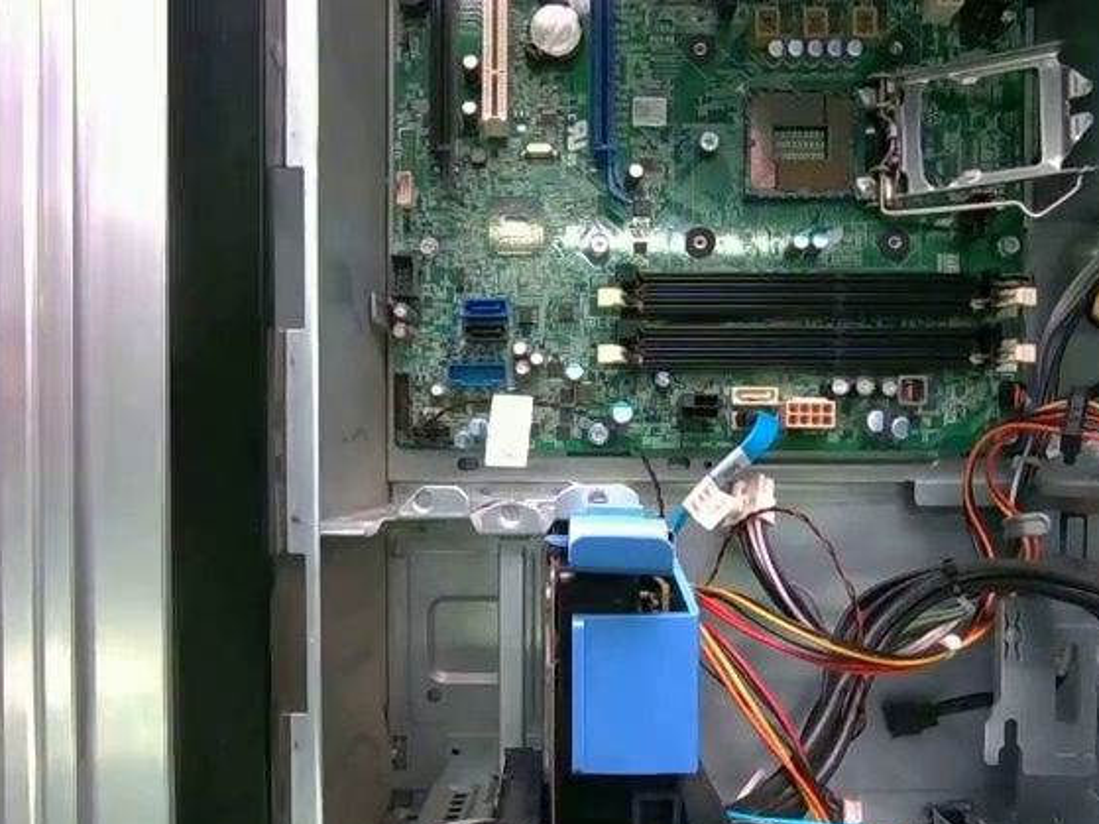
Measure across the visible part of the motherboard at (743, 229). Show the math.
Actual span ≈ 24.2 cm
Edge pixels: (394, 229), (1023, 229)
Apparent span = 1023 - 394 = 629 px
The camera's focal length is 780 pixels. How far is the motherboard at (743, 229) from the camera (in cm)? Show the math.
Depth = focal length * actual span / apparent span = 780 * 24.2 / 629 = 30.0 cm
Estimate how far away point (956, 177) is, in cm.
29.4
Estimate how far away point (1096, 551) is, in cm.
26.0
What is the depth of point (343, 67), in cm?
23.6
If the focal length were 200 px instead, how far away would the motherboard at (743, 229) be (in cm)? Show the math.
Depth = focal length * actual span / apparent span = 200 * 24.2 / 629 = 7.7 cm
